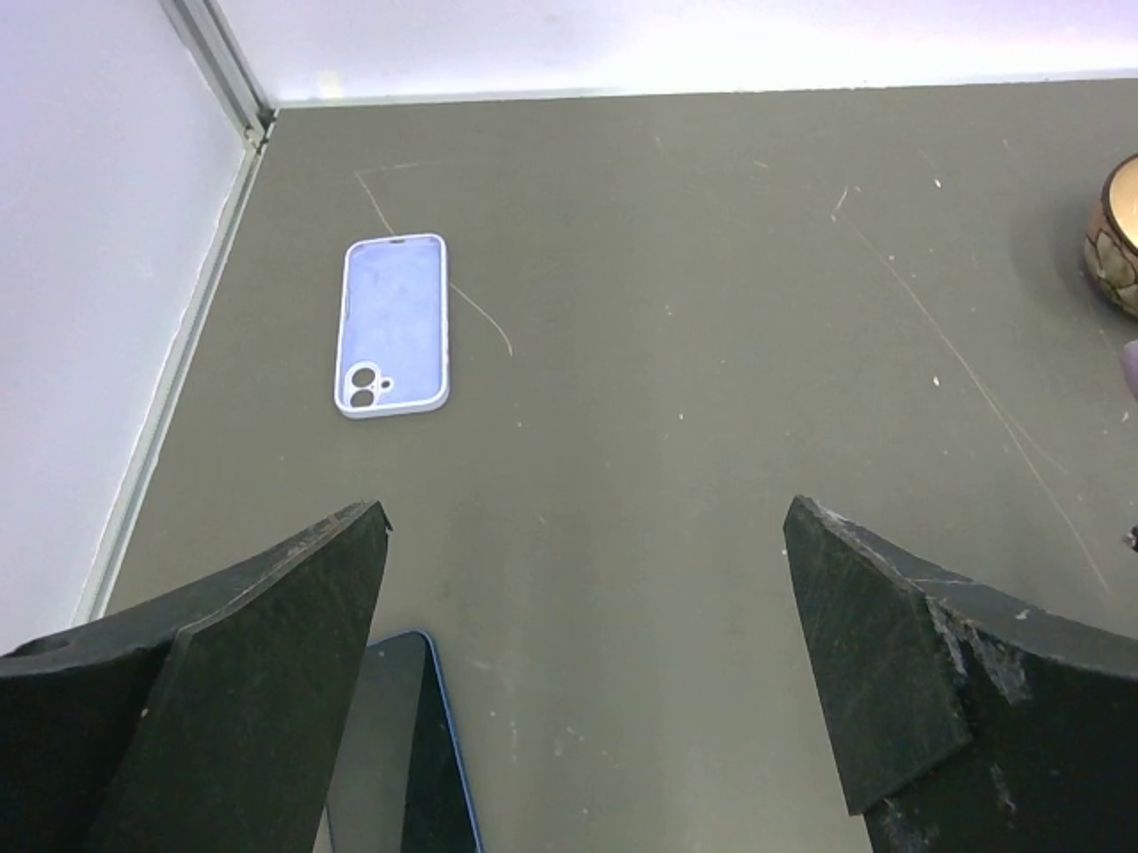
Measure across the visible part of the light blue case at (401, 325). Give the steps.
True span ≈ 7.9 cm
Opposite edges: (341, 327), (447, 325)
Apparent span = √((447 − 341)² + (327 − 325)²) = 106 px
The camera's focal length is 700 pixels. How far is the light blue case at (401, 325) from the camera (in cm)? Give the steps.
Depth = focal length × true span ÷ apparent span = 700 × 7.9 ÷ 106 = 52.2 cm
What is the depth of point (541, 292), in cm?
50.8
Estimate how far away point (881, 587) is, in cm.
10.0
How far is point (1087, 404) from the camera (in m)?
0.44
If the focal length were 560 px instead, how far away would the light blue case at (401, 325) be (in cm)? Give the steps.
Depth = focal length × true span ÷ apparent span = 560 × 7.9 ÷ 106 = 41.7 cm
